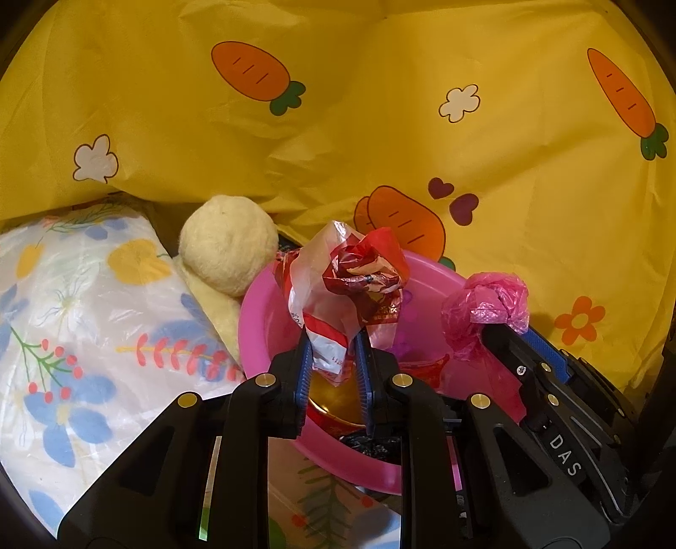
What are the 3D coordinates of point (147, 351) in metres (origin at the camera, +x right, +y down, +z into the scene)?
(-0.155, 0.068, 0.164)

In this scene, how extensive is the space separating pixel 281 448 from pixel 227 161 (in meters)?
0.40

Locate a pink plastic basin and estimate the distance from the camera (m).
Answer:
(262, 304), 0.168 m

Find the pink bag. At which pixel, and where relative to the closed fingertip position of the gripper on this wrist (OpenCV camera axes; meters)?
[489,300], offset (0.088, -0.017, -0.005)

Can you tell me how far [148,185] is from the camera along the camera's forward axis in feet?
0.87

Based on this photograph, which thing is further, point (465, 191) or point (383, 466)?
point (465, 191)

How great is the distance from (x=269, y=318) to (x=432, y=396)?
12.4cm

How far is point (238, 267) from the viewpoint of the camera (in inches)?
11.98

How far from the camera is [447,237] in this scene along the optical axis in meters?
0.37

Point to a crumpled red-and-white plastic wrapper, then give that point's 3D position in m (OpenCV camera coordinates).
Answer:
[350,279], at (0.006, 0.004, 0.098)

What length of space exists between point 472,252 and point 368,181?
198 millimetres

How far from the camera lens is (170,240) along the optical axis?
33.8cm

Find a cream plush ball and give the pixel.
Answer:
[228, 249]

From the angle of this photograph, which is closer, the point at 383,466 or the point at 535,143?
the point at 383,466

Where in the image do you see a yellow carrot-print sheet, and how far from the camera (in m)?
(380, 106), 0.355 m

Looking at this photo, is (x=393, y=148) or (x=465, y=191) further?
(x=393, y=148)

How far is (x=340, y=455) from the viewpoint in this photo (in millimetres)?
93

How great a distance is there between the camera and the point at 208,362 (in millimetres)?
182

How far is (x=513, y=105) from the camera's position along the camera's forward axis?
223 millimetres

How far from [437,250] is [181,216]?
408mm

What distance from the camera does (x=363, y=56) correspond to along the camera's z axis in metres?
0.33

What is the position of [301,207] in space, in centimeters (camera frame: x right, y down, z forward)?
(-6.7, -12.2, 50.0)
